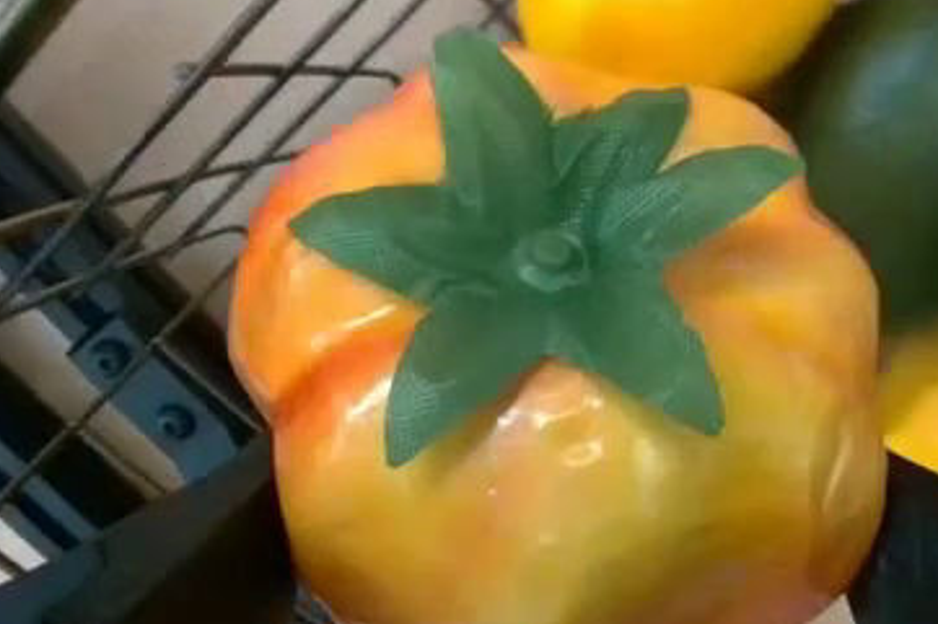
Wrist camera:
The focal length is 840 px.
image from the wrist: is it up or down to get on the green stalk at <550, 262> Answer: up
